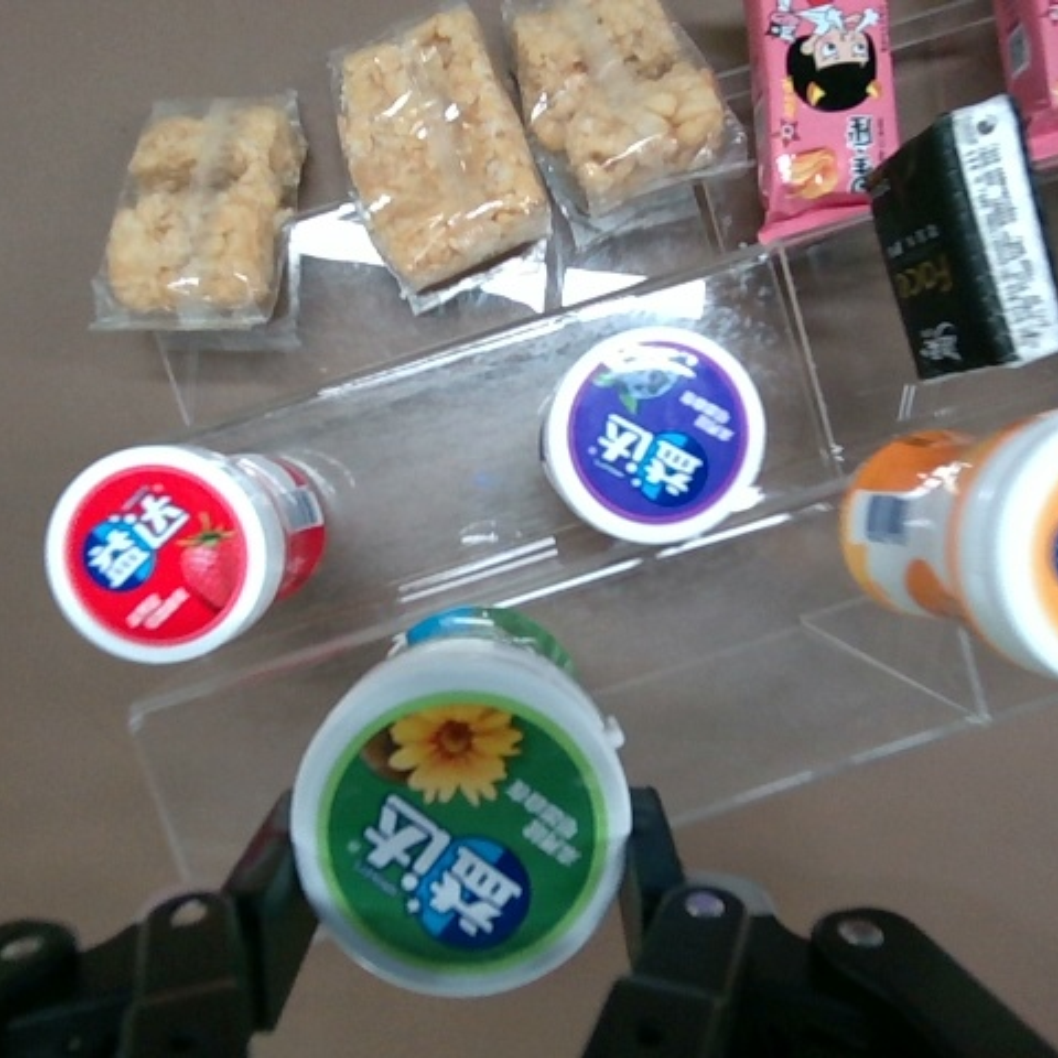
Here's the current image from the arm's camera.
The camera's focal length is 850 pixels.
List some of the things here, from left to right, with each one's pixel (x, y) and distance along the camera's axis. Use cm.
wrapped crispy rice snack: [195, 239], 31.8 cm
wrapped crispy rice snack: [446, 184], 33.0 cm
wrapped crispy rice snack: [620, 106], 32.4 cm
pink snack package: [823, 93], 30.9 cm

